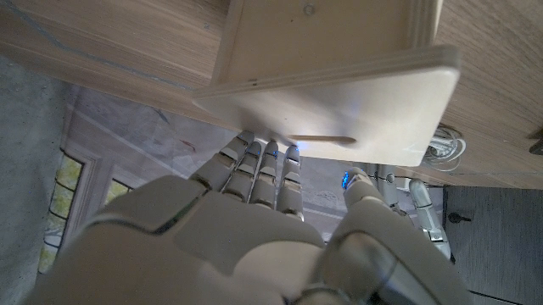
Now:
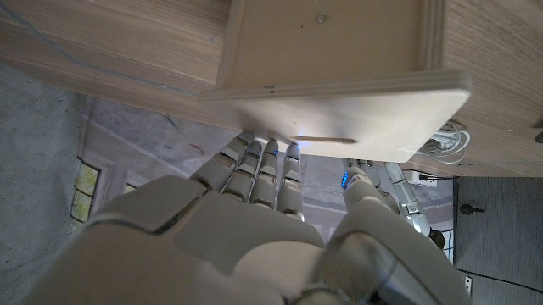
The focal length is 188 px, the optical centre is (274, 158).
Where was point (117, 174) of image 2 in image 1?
[102, 168]
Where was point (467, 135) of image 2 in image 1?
[463, 144]
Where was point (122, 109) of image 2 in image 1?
[111, 101]
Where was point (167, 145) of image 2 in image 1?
[157, 140]
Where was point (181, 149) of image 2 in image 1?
[172, 145]
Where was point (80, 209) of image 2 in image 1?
[60, 204]
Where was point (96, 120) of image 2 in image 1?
[82, 111]
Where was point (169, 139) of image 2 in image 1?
[159, 134]
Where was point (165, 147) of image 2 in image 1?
[154, 143]
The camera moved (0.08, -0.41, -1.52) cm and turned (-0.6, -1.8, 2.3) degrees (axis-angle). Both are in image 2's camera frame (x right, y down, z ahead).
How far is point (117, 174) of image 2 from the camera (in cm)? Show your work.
Same point in image 1: (102, 168)
Lens distortion: small
Without the rotation = (102, 168) rotated by (0.6, 1.8, -2.3) degrees = (113, 172)
Shift in x = 113 - 117 = -4 px, too small to triangulate
Estimated depth: about 66.2 cm
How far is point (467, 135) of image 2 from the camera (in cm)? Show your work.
Same point in image 1: (463, 144)
Lens distortion: small
Without the rotation = (463, 144) rotated by (0.6, 1.8, -2.3) degrees = (475, 134)
Shift in x = 475 - 467 = 8 px, too small to triangulate
Estimated depth: about 42.3 cm
